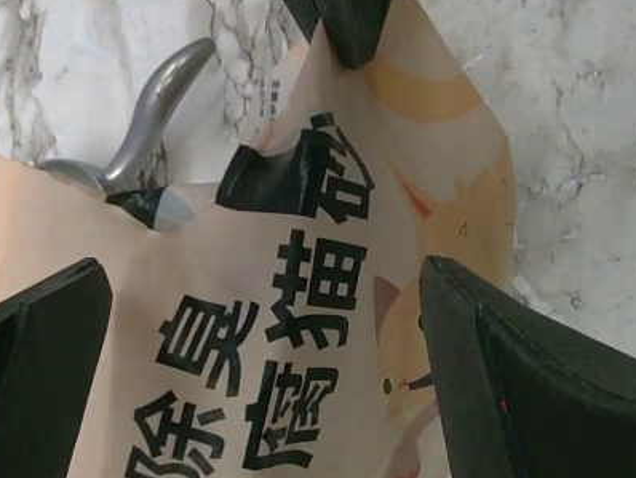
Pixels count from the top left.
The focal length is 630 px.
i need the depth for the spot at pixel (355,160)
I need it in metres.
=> 0.163 m
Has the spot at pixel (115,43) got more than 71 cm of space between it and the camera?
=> no
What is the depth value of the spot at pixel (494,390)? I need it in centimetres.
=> 10.2 cm
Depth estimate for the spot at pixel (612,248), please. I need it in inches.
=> 11.1 in
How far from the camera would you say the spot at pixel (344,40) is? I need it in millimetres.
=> 158 mm
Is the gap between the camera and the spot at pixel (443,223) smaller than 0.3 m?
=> yes
